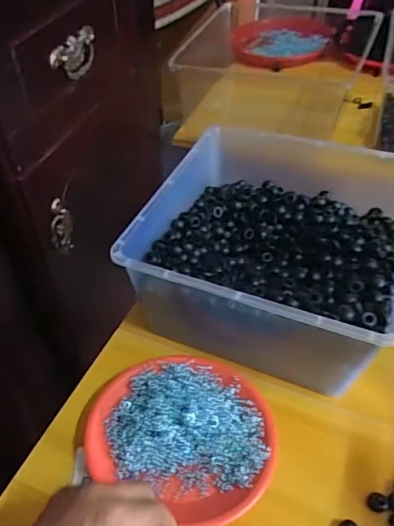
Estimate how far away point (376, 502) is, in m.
0.459
